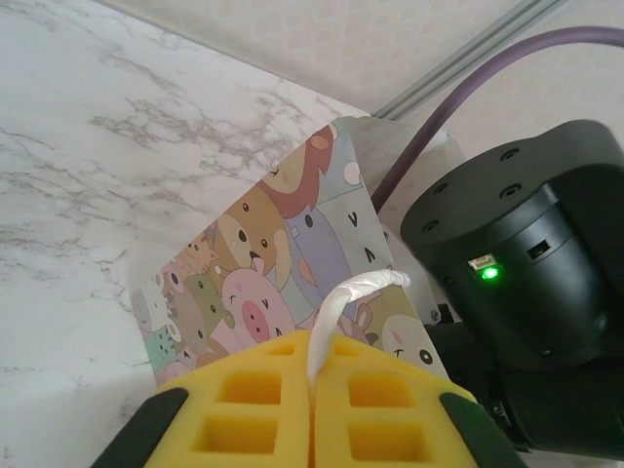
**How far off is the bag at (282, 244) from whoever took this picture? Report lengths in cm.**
Around 18.1 centimetres

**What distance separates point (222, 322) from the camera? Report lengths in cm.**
Around 23.2 centimetres

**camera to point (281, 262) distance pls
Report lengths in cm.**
Around 18.3 centimetres

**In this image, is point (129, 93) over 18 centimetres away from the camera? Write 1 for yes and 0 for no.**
1

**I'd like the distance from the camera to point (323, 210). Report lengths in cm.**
Around 15.8 centimetres

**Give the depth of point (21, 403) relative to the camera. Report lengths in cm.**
Around 25.6 centimetres

